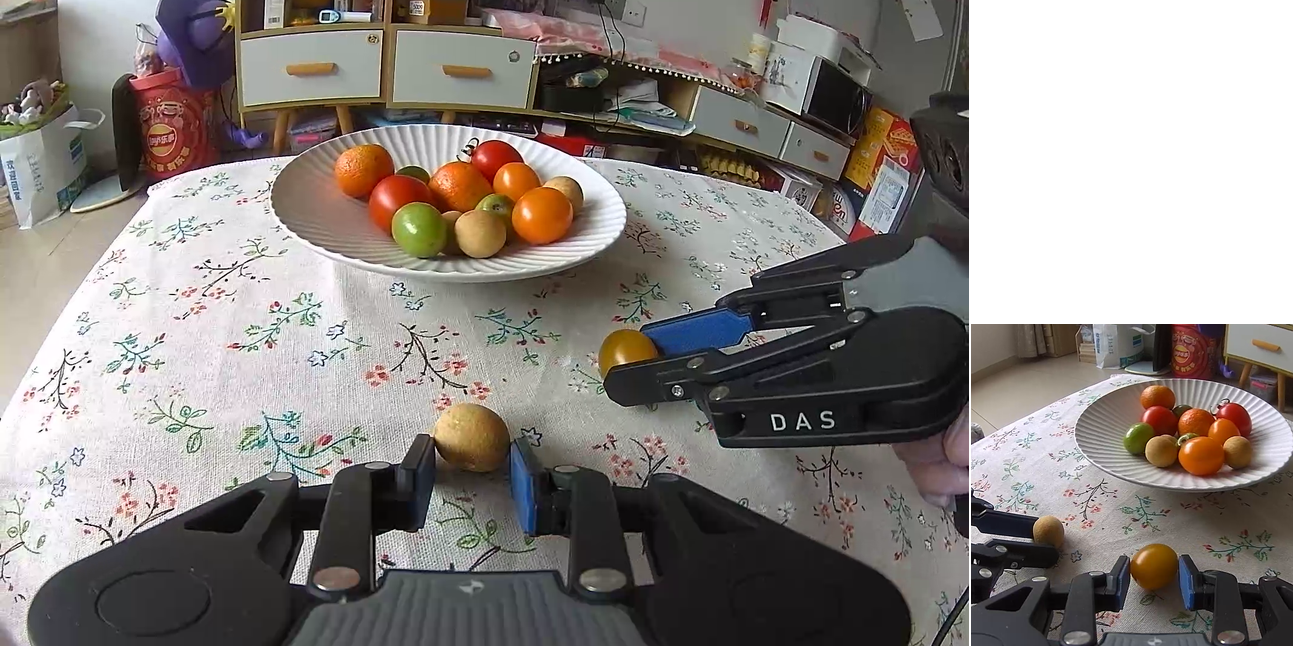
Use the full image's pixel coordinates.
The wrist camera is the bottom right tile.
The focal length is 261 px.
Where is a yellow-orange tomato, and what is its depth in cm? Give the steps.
Position in the image: (1153, 567)
Endpoints: (1137, 584), (1172, 549)
Apparent size = sqrt((1172 - 1137)^2 + (584 - 549)^2) = 49 px
True size ≈ 2.8 cm
Depth = focal length * true size / apparent size = 261 * 2.8 / 49 = 14.9 cm
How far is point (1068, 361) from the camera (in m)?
1.654
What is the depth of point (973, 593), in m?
0.099
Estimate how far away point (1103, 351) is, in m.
1.376
